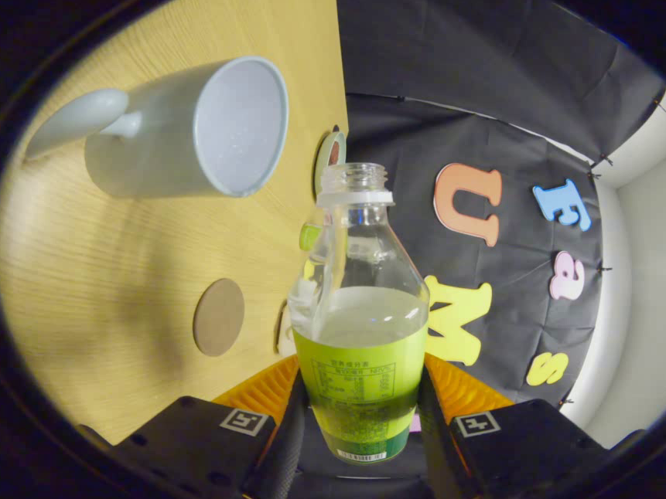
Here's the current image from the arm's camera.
[request] From the camera, how far is the bottle at pixel (360, 320)?
A) 23 mm
B) 181 mm
C) 91 mm
D) 45 mm
[reply] C
[request] From the camera, how far is the spot at (418, 89)?
A) 767 mm
B) 354 mm
[reply] A
[request] From the camera, how far is the spot at (211, 302)?
A) 313 mm
B) 134 mm
C) 205 mm
[reply] A
[request] From the camera, how far is the spot at (528, 388)?
A) 102 mm
B) 352 mm
C) 189 mm
D) 654 mm
[reply] D
[request] From the camera, how far is the spot at (319, 303)?
A) 322 mm
B) 177 mm
C) 97 mm
[reply] C
[request] From the camera, how far is the spot at (493, 102)?
A) 703 mm
B) 2062 mm
C) 1204 mm
[reply] A
[request] how far between the spot at (418, 89) and the bottle at pixel (360, 320)
A) 564 mm
B) 1086 mm
[reply] B
[request] What's the camera depth reading for the spot at (569, 332)?
A) 673 mm
B) 1333 mm
[reply] A
